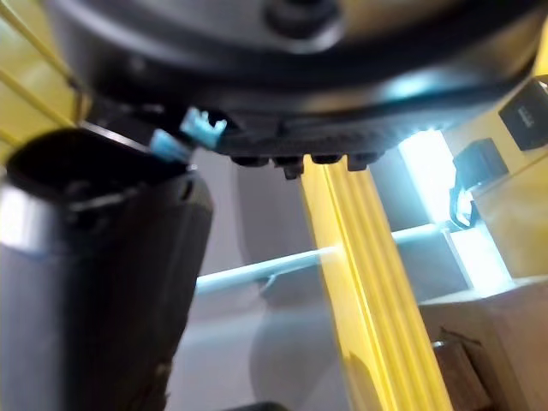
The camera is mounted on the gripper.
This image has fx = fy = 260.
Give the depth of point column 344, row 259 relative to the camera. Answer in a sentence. Measured from the camera, point column 344, row 259 is 256 millimeters away.
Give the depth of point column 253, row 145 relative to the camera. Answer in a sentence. Measured from the camera, point column 253, row 145 is 71 millimeters away.
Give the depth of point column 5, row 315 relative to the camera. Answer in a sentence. Measured from the camera, point column 5, row 315 is 43 millimeters away.
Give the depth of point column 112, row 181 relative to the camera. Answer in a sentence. Measured from the camera, point column 112, row 181 is 48 millimeters away.
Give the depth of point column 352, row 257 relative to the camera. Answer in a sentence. Measured from the camera, point column 352, row 257 is 244 millimeters away.
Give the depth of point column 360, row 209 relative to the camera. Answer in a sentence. Measured from the camera, point column 360, row 209 is 258 millimeters away.
